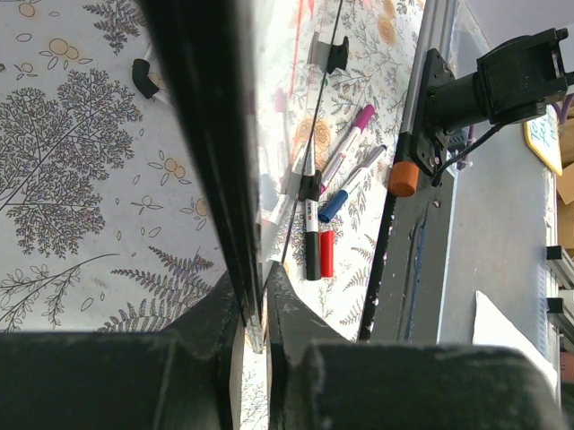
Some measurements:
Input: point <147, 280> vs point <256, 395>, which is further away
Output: I'd go with point <256, 395>.
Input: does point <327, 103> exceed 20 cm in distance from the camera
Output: yes
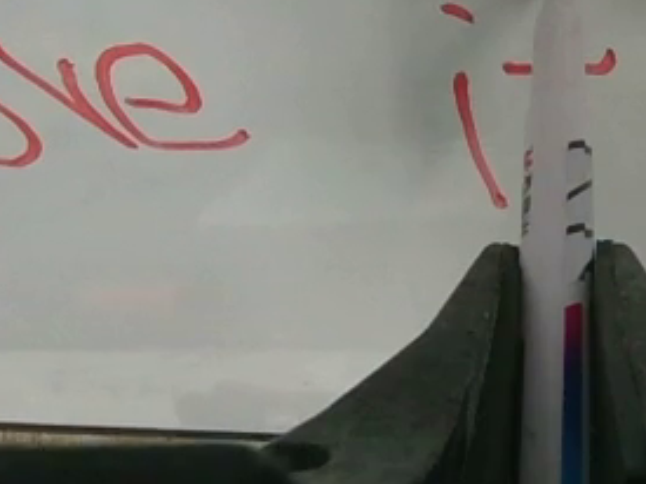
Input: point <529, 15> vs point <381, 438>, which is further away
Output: I'd go with point <529, 15>.
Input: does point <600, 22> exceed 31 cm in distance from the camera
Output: no
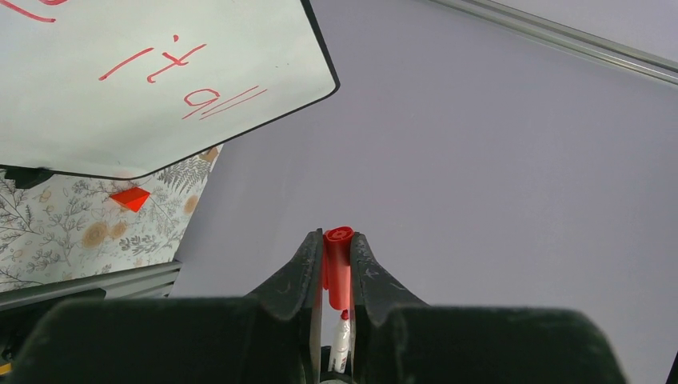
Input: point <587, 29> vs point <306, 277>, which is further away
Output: I'd go with point <587, 29>.
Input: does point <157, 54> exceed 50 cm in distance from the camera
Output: no
